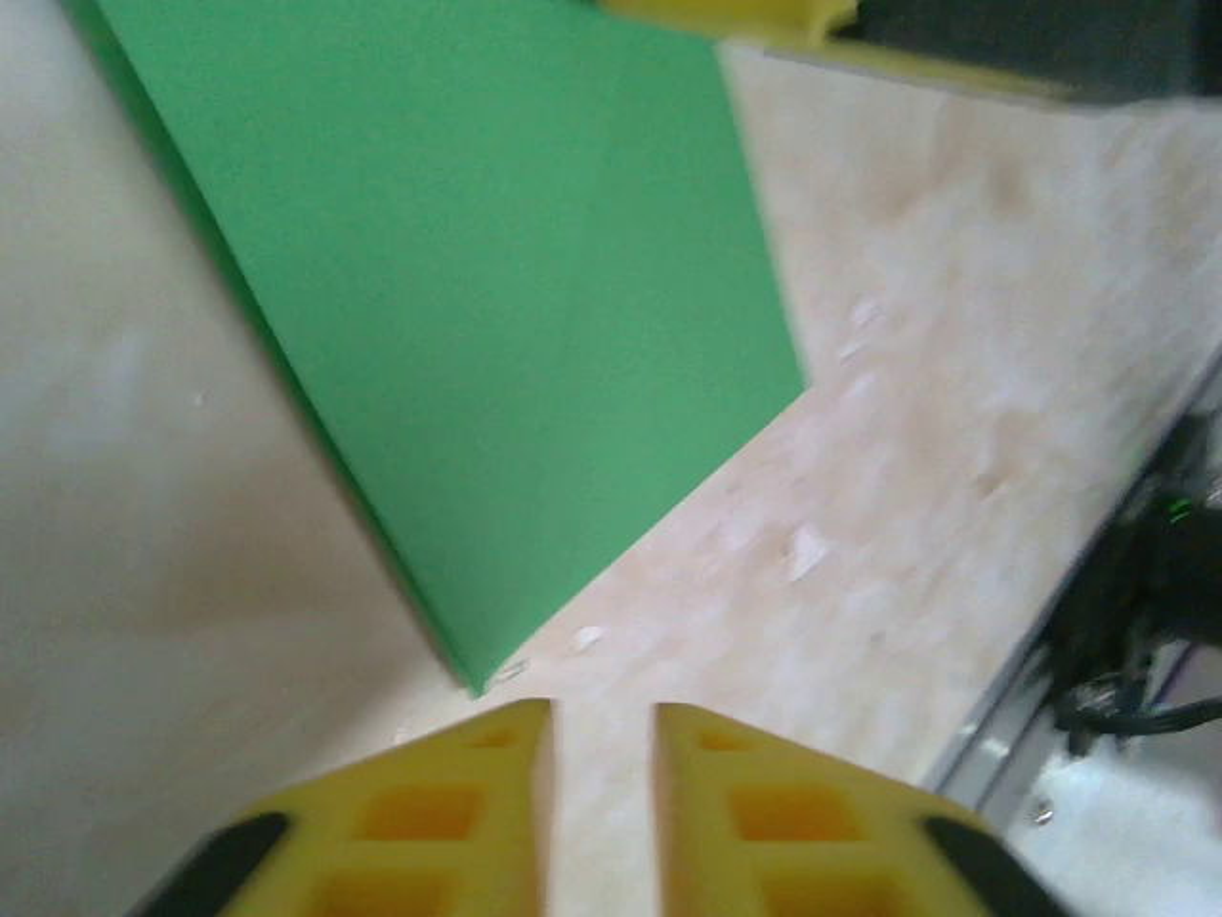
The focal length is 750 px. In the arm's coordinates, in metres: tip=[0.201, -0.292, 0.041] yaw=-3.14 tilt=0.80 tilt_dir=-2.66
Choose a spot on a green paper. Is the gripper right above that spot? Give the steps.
Green paper: pixel (478, 211)
Going straight down, the gripper lands at: (478, 672)
Gap right in the picture: about 0.000 m
Gap up in the picture: about 0.068 m
Picture right, in the arm's axes = (cos(yaw), sin(yaw)) = (cos(-3.14), sin(-3.14)) = (-1.000, -0.002)
Picture up, in the arm's axes = (-sin(yaw), cos(yaw)) = (0.002, -1.000)
Move = gap right * picture right + gap up * picture up = 0.000 * (-1.000, -0.002) + 0.068 * (0.002, -1.000) = (0.000, -0.068) m
Target = tip + move = (0.201, -0.292) + (0.000, -0.068) = (0.201, -0.360) m
Length of the move = sqrt(0.000^2 + (-0.068)^2) = 0.068 m
Lined up (within 0.02 m)? 0.068 >= 0.02, so no
